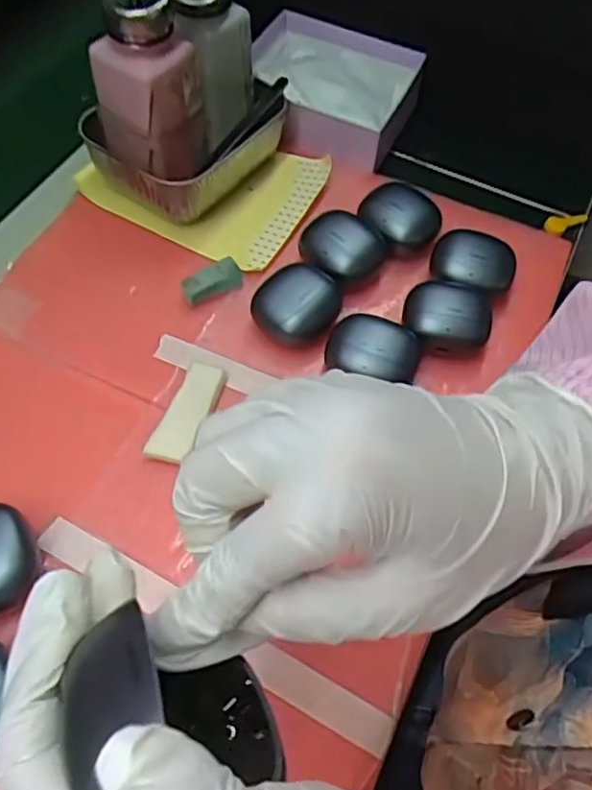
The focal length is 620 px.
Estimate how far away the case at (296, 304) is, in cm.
40.2
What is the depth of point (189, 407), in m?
0.37
